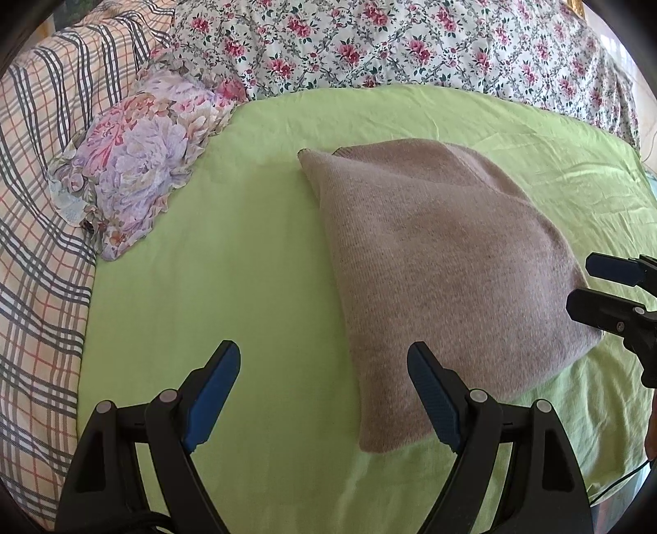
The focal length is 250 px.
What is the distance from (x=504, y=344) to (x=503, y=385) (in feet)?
0.09

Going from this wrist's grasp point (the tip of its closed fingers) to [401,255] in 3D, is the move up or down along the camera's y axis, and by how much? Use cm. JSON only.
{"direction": "up", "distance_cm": 4.9}

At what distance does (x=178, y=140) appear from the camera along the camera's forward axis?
1.213ft

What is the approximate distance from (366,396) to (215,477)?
0.14 meters

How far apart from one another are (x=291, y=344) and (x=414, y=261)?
113mm

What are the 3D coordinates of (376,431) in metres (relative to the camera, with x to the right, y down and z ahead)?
(0.029, 0.089, 0.123)

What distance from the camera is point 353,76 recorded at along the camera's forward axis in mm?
416

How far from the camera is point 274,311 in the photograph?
217mm

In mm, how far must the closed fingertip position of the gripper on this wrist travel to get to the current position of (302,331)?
75

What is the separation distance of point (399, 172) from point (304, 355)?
0.21 m

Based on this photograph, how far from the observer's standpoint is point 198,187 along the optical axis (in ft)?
1.15

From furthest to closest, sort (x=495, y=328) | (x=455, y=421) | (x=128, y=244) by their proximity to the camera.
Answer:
(x=128, y=244)
(x=495, y=328)
(x=455, y=421)

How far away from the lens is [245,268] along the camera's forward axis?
0.818ft

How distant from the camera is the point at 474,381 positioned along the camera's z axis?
127 millimetres

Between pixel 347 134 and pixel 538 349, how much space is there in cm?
37.7

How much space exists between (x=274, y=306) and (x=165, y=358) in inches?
4.91

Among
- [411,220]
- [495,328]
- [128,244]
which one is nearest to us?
[495,328]

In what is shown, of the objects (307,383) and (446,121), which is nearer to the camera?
(307,383)

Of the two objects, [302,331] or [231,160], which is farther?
[231,160]

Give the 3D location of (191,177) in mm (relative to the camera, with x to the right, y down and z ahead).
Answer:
(-233, -171, 370)

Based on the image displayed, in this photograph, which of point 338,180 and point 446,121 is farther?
point 446,121

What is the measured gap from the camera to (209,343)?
0.21m

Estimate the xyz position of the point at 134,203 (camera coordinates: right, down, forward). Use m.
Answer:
(-0.308, -0.117, 0.308)

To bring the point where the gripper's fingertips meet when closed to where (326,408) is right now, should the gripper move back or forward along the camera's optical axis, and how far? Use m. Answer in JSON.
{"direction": "forward", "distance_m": 0.034}

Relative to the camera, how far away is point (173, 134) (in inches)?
13.88

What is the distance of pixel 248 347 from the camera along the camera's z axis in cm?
20.1

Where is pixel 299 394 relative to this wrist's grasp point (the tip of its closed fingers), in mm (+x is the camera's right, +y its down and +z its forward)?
(-20, 53, 43)
